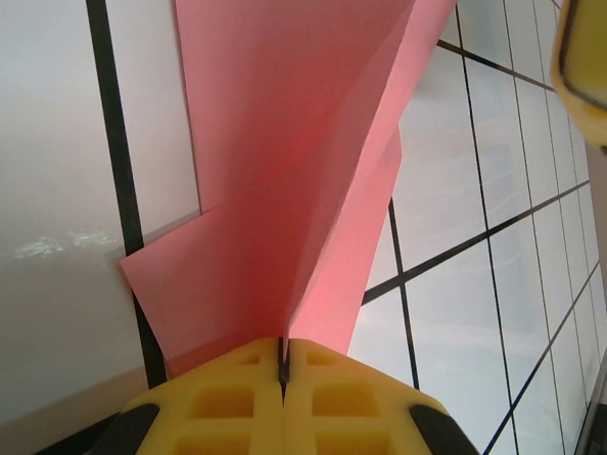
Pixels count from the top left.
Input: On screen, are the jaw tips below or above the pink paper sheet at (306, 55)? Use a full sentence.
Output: In the camera image, the jaw tips are below the pink paper sheet at (306, 55).
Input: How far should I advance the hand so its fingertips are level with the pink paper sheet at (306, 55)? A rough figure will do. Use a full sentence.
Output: The approach depth from the fingertips to the pink paper sheet at (306, 55) is about 5cm.
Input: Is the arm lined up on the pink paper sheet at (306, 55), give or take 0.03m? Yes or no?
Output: No.
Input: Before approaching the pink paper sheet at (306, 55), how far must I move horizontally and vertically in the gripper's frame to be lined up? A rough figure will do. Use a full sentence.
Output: The alignment correction needed for the pink paper sheet at (306, 55) in the tool frame is 1cm right and 6cm up.
